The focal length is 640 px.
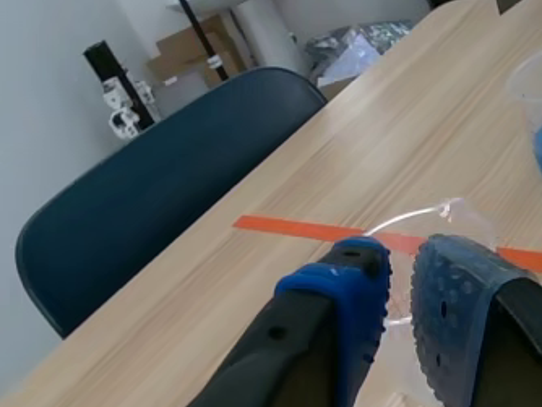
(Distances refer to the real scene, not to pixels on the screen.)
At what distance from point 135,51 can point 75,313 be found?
1.979 metres

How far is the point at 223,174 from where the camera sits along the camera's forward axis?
801 millimetres

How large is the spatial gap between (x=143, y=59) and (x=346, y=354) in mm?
2562

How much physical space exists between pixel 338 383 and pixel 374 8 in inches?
110.29

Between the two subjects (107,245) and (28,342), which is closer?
(107,245)

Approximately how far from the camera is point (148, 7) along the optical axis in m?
2.582

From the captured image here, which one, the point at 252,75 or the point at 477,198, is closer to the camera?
the point at 477,198

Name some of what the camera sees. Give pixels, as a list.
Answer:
- empty beaker [440, 221]

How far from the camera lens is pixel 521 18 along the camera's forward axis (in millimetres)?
798

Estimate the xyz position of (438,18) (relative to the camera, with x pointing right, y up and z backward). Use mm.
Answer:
(244, 268, -937)

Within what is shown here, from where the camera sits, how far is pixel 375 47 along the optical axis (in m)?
2.571

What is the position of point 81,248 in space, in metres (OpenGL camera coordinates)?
(-0.204, -0.051, -0.719)

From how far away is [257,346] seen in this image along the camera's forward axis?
108 mm

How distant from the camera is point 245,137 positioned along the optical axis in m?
0.823

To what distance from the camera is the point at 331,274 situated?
0.130 metres

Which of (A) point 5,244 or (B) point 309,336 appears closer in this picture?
(B) point 309,336

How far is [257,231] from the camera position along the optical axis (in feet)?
2.094

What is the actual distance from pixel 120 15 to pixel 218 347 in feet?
7.038
